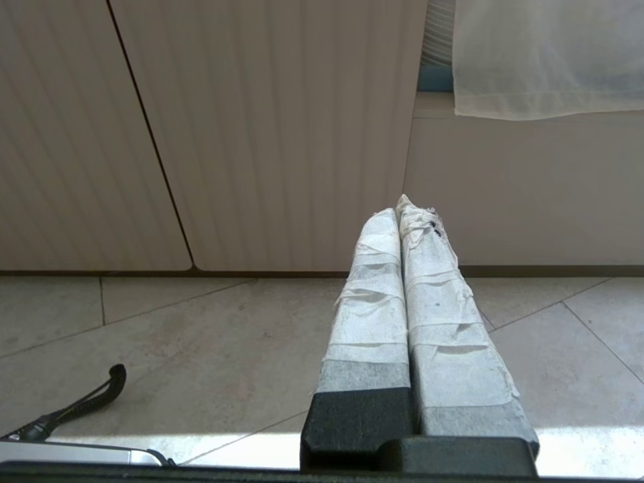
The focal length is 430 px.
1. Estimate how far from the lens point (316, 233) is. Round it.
That's 87 cm.
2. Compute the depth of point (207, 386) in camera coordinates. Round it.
Around 81 cm.
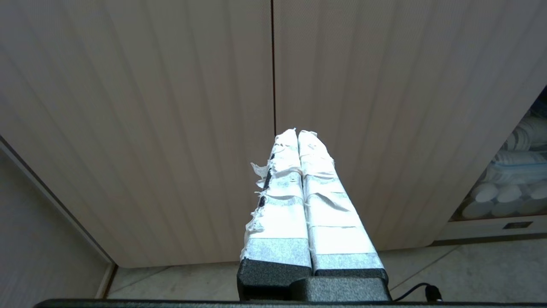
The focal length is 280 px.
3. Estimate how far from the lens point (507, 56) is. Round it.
That's 38 cm.
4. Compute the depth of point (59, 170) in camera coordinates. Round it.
Around 49 cm.
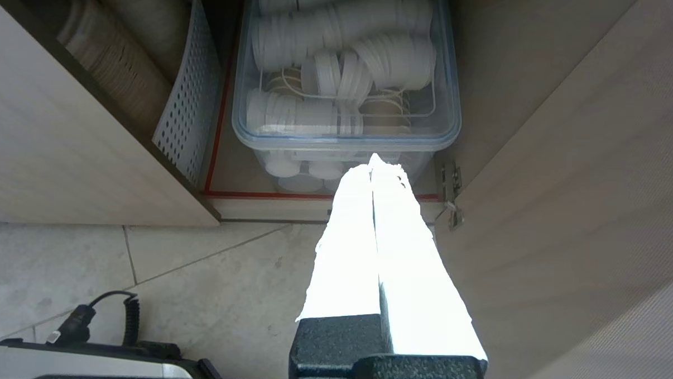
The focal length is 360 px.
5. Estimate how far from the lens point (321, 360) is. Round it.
That's 7 cm.
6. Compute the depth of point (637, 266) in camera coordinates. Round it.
Around 23 cm.
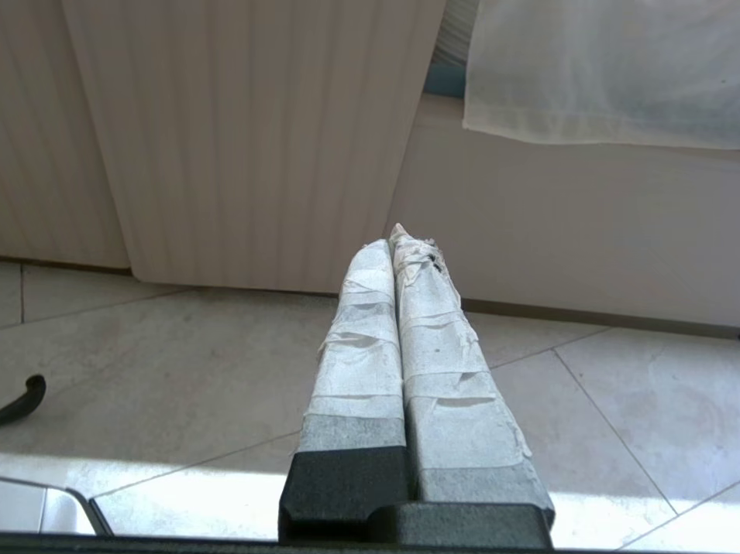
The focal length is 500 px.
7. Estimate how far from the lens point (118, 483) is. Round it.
That's 69 cm.
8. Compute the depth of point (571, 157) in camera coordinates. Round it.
Around 74 cm.
